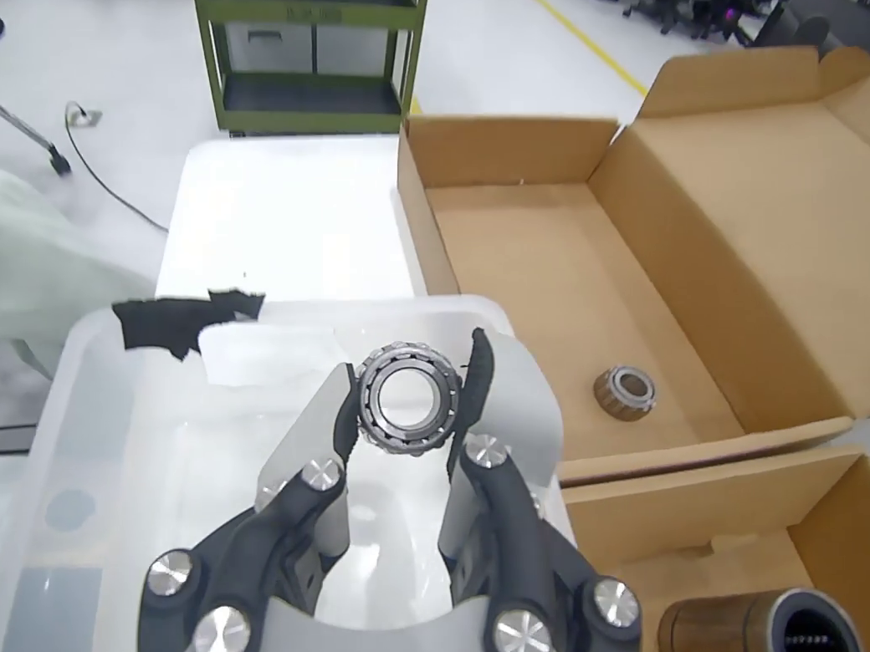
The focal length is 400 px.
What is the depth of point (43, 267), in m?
0.43
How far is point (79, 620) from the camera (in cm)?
19.3
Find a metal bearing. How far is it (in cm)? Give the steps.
Location: (382, 364)
Edge pixels: (401, 453), (413, 343)
Apparent size = √((413 - 401)² + (453 - 343)²) = 111 px
Actual size ≈ 3.4 cm
Distance = focal length · actual size / apparent size = 400 · 3.4 / 111 = 12.3 cm
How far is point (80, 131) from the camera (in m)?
1.36
